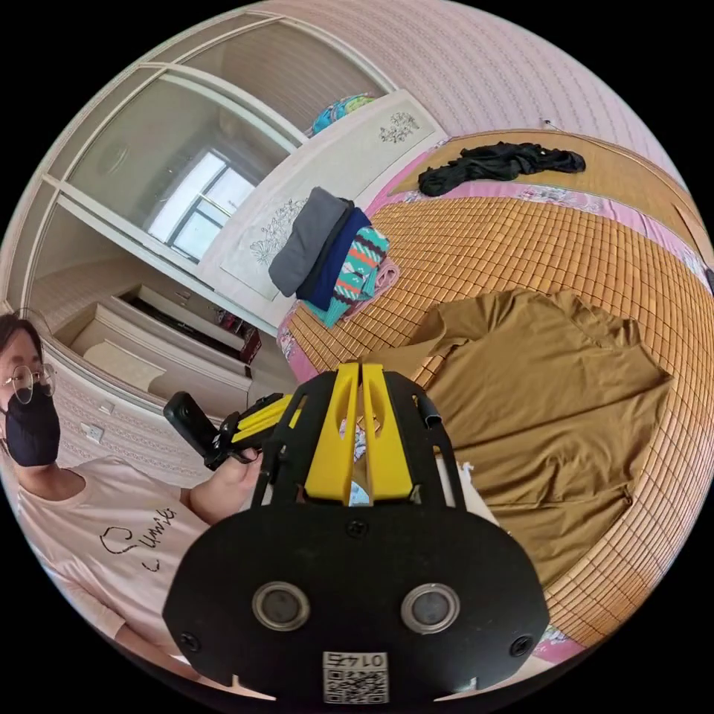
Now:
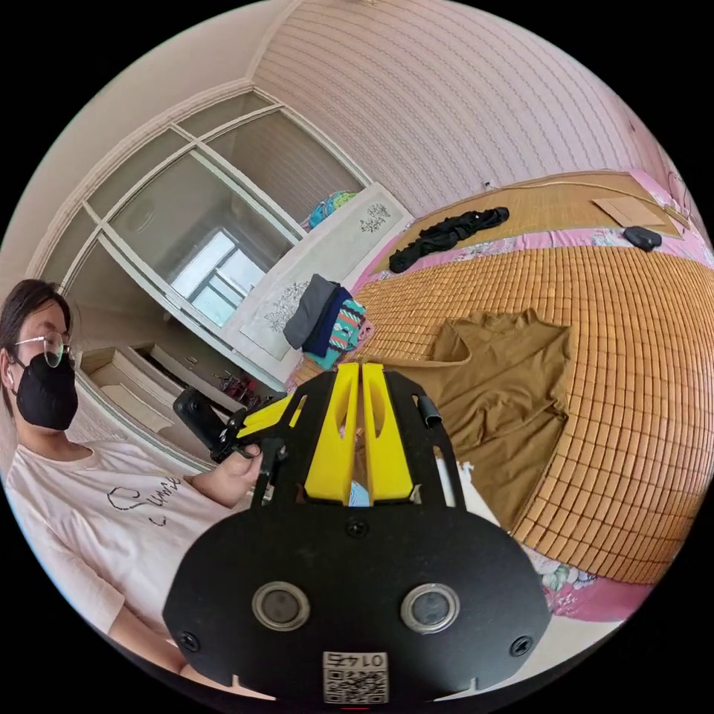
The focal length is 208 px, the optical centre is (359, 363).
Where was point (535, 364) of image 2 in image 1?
[627, 414]
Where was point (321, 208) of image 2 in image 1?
[329, 113]
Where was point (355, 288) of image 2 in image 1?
[370, 210]
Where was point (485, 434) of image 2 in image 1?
[547, 498]
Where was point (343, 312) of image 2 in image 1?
[356, 245]
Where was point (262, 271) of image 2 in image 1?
[253, 188]
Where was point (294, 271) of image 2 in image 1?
[290, 185]
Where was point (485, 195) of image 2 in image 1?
[545, 132]
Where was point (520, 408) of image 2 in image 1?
[595, 474]
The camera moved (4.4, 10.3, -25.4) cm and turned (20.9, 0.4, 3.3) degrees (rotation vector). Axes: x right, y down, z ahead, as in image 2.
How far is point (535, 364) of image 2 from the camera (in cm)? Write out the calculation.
Same point in image 1: (627, 414)
Lens distortion: too large to triangulate
Depth ~ 37.3 cm
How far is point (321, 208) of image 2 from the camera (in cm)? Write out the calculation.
Same point in image 1: (329, 113)
Lens distortion: too large to triangulate
Depth ~ 161.2 cm
